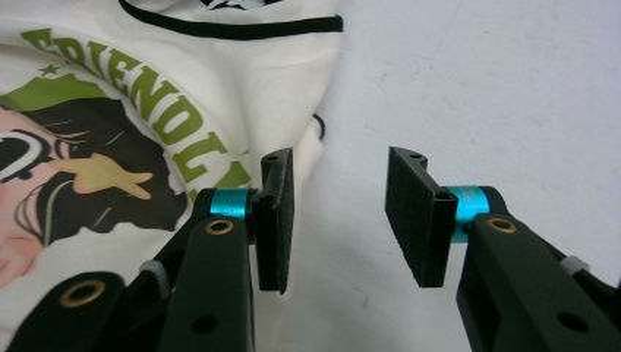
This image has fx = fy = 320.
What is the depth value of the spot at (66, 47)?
I'd say 18.4 cm.
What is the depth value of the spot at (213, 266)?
Its depth is about 6.0 cm.
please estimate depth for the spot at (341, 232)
13.6 cm.
